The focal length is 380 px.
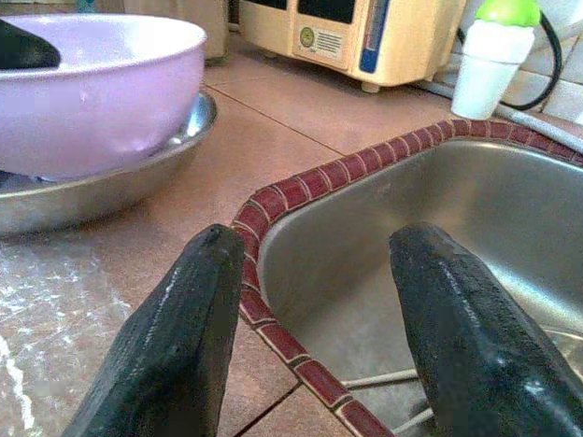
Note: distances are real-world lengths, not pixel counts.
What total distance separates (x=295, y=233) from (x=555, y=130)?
0.902ft

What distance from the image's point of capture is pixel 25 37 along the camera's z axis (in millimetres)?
192

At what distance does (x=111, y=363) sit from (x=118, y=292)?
0.093m

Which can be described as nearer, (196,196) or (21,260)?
(21,260)

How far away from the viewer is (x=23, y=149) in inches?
5.59

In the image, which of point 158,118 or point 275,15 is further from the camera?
point 275,15

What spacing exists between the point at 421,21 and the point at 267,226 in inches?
10.15

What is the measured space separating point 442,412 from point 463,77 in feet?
1.142

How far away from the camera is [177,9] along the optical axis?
356 mm

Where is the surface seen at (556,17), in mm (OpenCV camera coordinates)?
(261, -199, 367)

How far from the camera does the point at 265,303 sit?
154mm

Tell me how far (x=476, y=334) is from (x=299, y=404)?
7.3 cm

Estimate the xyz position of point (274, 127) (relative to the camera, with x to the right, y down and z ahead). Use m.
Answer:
(-0.014, -0.073, 0.298)

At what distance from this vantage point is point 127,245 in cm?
16.7

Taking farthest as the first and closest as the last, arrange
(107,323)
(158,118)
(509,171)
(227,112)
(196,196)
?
(509,171) > (227,112) > (196,196) > (158,118) > (107,323)

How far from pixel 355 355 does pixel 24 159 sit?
0.845ft

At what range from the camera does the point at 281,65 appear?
1.471 ft

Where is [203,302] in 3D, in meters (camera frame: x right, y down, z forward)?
(-0.016, 0.015, 0.068)

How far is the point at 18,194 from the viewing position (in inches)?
5.17

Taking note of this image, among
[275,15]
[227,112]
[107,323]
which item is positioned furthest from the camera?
[275,15]

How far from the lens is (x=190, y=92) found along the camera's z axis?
181 millimetres

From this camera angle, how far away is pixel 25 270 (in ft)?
0.489

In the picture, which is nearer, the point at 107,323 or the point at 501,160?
the point at 107,323
